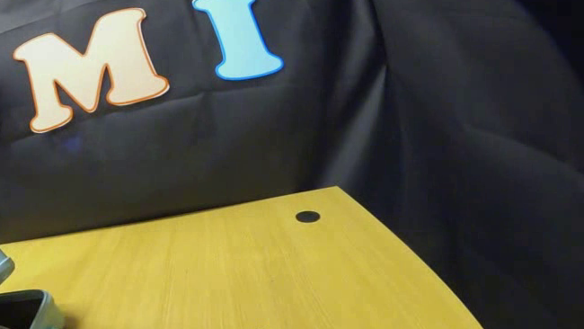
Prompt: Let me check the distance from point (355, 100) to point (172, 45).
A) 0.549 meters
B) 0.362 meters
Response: A

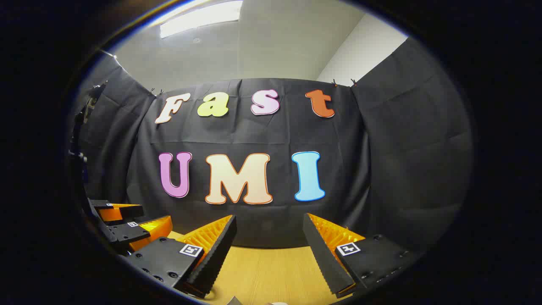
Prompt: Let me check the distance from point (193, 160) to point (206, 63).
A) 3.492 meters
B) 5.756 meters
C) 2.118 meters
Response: C

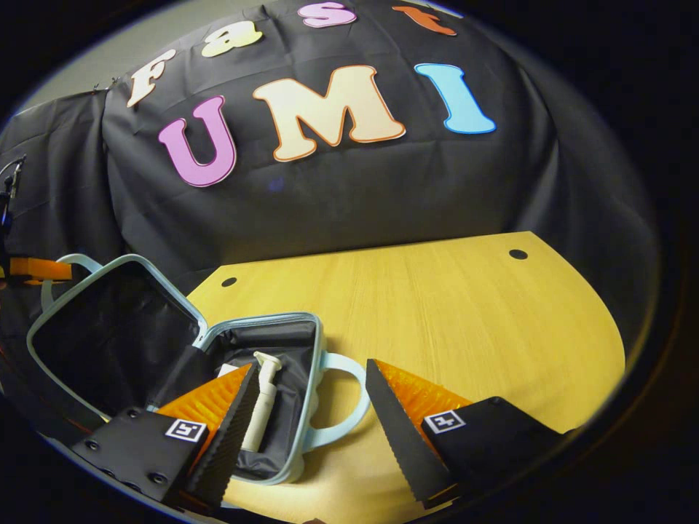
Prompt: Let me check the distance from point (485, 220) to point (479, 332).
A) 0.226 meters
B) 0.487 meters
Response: B

